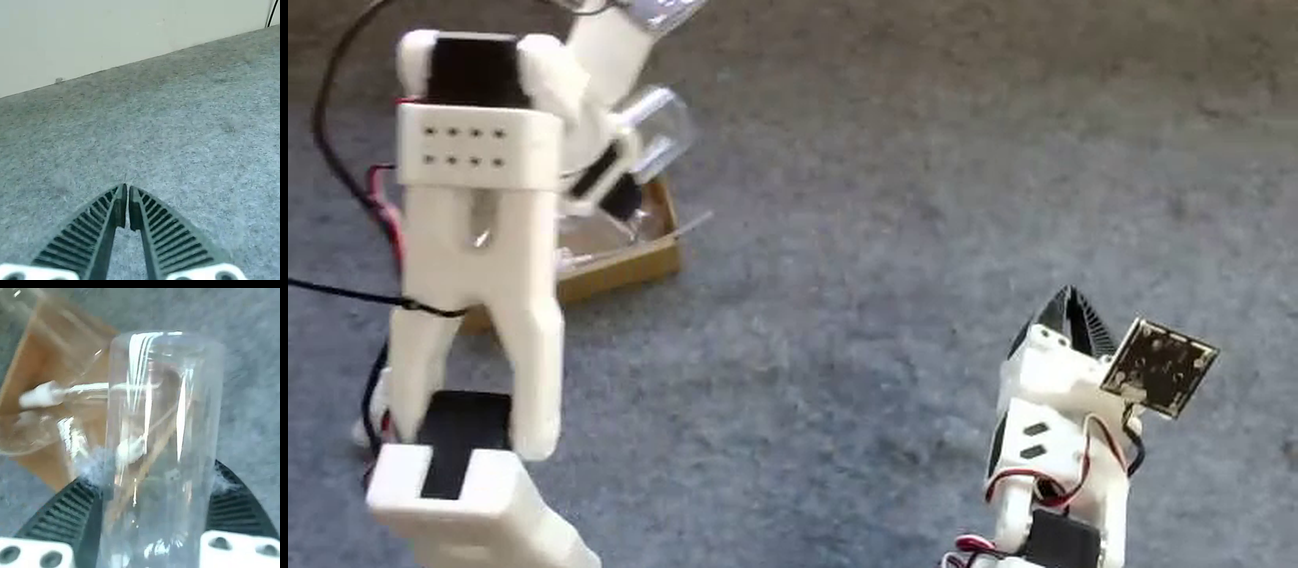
<question>Range to the spot at pixel (257,313)? Use a full sentence.</question>
<answer>Relative to the camera, the spot at pixel (257,313) sits at a depth of 8.7 inches.</answer>
<question>what is distance of the spot at pixel (29,462) to the camera
Use a full sentence.</question>
<answer>Seen from the camera, the spot at pixel (29,462) lies at a depth of 10.0 inches.</answer>
<question>Please tell me the depth of the spot at pixel (225,420) as seen from the camera. Use a full sentence.</question>
<answer>The spot at pixel (225,420) is at a depth of 9.5 inches.</answer>
<question>Give the depth of the spot at pixel (98,409) relative to the camera. Use a full sentence.</question>
<answer>Relative to the camera, the spot at pixel (98,409) sits at a depth of 10.3 inches.</answer>
